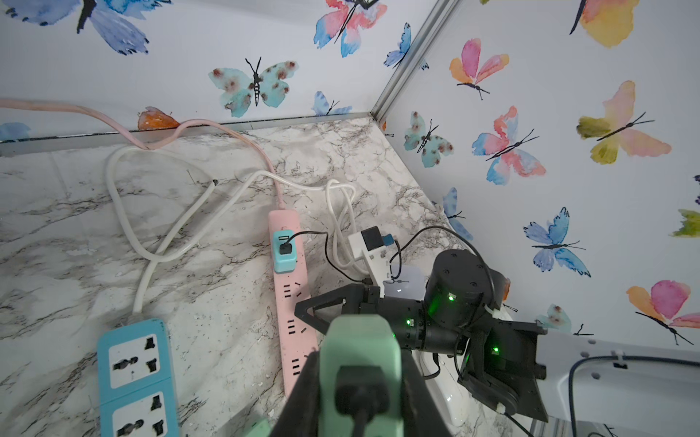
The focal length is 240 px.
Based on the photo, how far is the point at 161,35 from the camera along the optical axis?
0.29 m

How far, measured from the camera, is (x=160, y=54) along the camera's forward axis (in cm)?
30.7

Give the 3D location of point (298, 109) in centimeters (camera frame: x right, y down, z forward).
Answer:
(-11.8, -23.0, 52.8)

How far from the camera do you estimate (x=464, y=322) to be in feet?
0.75

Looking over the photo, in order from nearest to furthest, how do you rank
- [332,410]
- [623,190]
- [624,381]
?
[332,410], [624,381], [623,190]

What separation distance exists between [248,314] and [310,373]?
276mm

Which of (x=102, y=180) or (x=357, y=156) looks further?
(x=357, y=156)

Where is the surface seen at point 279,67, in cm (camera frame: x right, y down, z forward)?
(-12.7, -25.1, 42.3)

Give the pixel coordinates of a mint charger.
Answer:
[358,340]

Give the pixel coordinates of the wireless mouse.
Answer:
(408, 278)

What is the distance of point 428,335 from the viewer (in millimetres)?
243

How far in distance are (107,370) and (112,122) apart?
27.4 cm

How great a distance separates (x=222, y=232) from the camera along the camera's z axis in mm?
343

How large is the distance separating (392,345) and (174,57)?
0.42 metres

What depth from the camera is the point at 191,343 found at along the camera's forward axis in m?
0.27

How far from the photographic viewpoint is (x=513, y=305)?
63.8 centimetres

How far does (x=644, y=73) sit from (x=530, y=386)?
0.49 metres

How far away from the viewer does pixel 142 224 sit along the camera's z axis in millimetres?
301

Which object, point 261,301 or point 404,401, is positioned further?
point 261,301
